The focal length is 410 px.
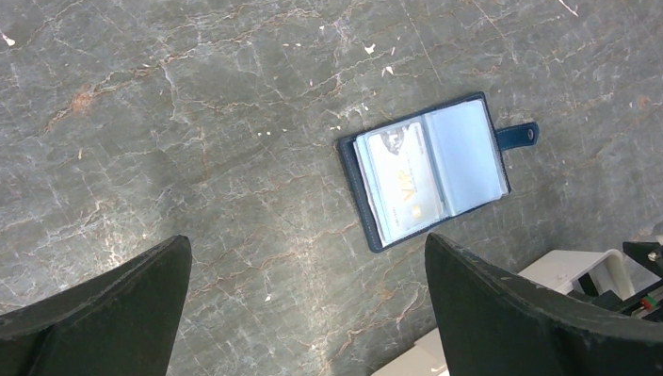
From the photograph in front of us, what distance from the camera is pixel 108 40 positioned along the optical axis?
0.923 feet

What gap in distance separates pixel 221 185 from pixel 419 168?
17.0 centimetres

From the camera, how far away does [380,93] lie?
0.360 metres

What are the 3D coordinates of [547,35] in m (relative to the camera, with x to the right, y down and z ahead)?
(0.223, -0.158, 0.432)

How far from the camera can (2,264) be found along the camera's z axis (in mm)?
258

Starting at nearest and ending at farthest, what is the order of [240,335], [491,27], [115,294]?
[115,294] → [240,335] → [491,27]

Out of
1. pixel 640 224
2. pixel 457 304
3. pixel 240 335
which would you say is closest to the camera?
pixel 457 304

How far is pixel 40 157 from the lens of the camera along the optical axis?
0.873 feet

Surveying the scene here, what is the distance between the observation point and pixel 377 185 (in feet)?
1.143

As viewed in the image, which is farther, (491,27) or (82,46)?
(491,27)

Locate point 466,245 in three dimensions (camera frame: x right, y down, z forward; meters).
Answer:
(0.128, 0.055, 0.395)

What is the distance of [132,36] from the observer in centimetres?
28.7

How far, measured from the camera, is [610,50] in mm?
466

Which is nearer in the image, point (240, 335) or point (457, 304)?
point (457, 304)

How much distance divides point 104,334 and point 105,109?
0.797 ft

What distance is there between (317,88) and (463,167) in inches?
5.97

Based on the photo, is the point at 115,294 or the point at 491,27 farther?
the point at 491,27

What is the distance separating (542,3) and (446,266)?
1.354ft

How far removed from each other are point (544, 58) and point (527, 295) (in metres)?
0.414

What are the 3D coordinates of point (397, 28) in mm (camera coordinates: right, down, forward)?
(59, -142, 367)

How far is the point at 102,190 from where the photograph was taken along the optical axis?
11.01 inches

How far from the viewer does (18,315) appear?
7.7 cm

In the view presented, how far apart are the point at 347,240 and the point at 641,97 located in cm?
39.9
